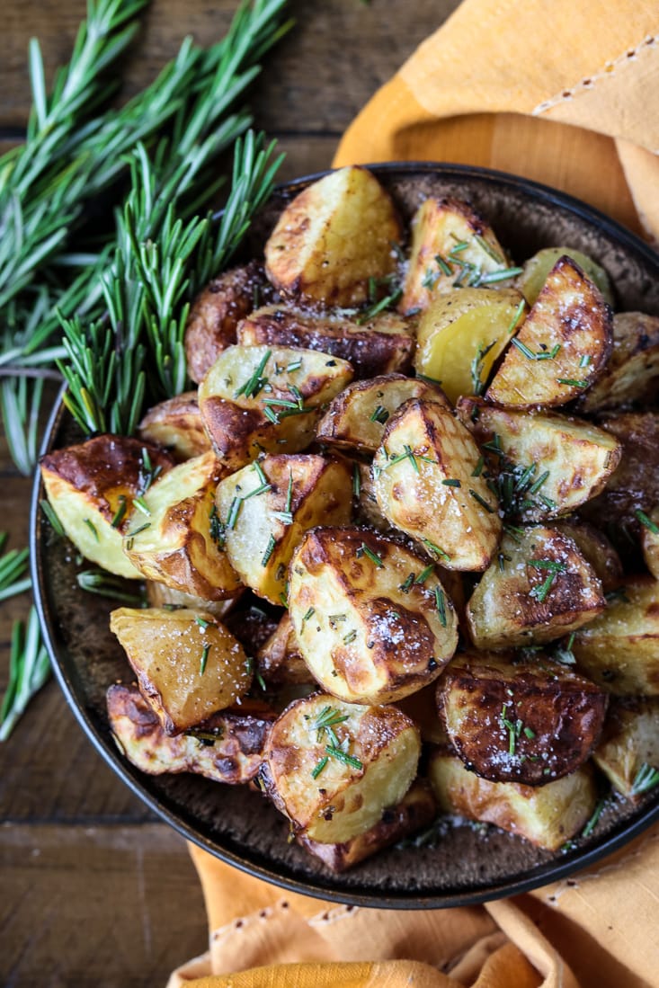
Checking: how far is the crispy potato skin at 520,716 from my camera right now (inches)? -> 14.7 inches.
the depth at the golden brown potato at 368,615 (inches)? -> 14.0 inches.
How much extra distance from the camera does the point at 405,187 have compared with the point at 417,451 (inches)? -> 3.0 inches.
Could you estimate how far the point at 110,454 is from the camera (inches)? -> 16.0 inches.
distance from camera to the point at 651,440 (inches)? -> 15.4 inches.
